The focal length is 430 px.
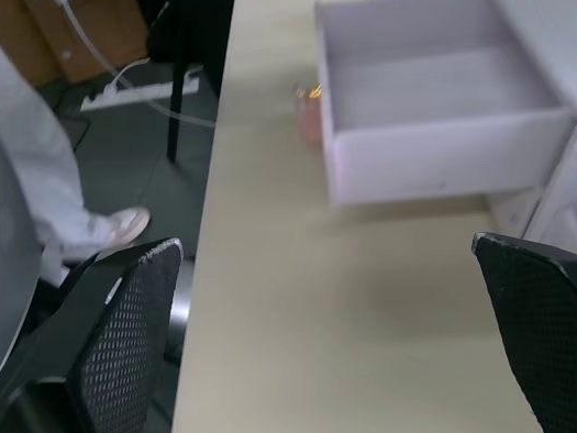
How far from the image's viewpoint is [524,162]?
0.214 metres

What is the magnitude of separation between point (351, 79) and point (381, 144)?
0.346 ft

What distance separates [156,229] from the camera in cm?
128.0

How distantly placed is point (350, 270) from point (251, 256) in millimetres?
69

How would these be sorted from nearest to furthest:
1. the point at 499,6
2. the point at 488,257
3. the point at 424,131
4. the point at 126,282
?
the point at 126,282 → the point at 488,257 → the point at 424,131 → the point at 499,6

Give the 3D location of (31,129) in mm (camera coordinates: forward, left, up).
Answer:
(957, 575, 195)

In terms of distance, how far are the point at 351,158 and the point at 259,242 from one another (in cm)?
11.9

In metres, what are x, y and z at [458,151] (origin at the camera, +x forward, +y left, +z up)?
(0.210, -0.083, 0.032)

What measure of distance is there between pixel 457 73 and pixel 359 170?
0.125m

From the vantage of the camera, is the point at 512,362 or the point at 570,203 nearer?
the point at 512,362

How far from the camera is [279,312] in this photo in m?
0.273

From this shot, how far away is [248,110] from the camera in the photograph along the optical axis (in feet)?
1.340

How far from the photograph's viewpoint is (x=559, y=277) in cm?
7.1

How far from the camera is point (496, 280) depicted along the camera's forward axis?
0.306 ft

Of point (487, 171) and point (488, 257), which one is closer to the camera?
point (488, 257)

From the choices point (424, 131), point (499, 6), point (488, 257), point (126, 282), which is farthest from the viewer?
point (499, 6)

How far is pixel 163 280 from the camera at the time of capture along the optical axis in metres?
0.087

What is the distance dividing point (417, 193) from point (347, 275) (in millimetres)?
78

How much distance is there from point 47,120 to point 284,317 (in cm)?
96.5

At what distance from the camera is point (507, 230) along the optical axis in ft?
0.873

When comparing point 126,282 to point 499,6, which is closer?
point 126,282

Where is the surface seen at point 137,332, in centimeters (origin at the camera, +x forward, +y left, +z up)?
(7.4, 2.6, -2.0)

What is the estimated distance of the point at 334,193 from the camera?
23.0 cm
